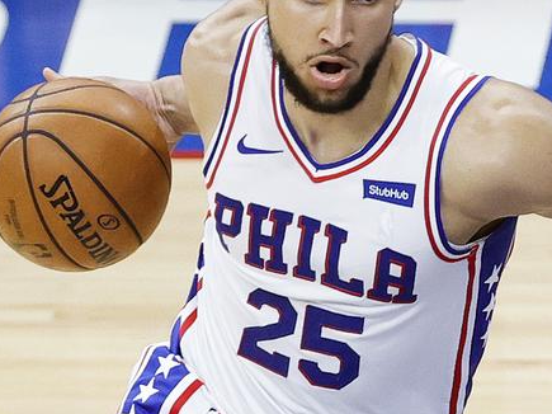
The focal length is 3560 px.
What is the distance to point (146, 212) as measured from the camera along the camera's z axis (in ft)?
28.4

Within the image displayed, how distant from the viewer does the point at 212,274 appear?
825 cm

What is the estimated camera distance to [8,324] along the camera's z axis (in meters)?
12.3

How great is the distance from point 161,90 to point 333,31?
2.03m

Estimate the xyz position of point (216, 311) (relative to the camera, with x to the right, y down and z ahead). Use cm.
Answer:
(-14, 24, 822)

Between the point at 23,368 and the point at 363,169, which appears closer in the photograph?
the point at 363,169

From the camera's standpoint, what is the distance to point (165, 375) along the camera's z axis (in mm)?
8460

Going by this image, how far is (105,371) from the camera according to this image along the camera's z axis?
11754mm

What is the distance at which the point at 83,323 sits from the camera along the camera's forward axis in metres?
12.3

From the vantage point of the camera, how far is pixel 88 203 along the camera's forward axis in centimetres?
855

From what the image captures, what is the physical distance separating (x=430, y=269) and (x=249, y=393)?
72 cm

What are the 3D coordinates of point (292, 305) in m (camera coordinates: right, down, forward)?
(0.04, 0.21, 7.78)

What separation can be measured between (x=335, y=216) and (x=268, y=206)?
0.22m

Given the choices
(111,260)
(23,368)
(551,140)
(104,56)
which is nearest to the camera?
(551,140)

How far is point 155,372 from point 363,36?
1637 millimetres

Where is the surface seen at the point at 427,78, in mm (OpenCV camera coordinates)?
(322, -275, 7589)

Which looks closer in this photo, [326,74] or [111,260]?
[326,74]

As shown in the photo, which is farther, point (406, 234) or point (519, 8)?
point (519, 8)

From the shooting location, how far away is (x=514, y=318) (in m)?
12.3

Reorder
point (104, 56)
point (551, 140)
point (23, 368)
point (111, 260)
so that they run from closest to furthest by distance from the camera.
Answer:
point (551, 140)
point (111, 260)
point (23, 368)
point (104, 56)

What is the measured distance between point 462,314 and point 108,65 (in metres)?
8.68

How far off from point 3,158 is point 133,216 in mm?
377

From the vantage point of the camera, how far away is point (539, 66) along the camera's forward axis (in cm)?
1625
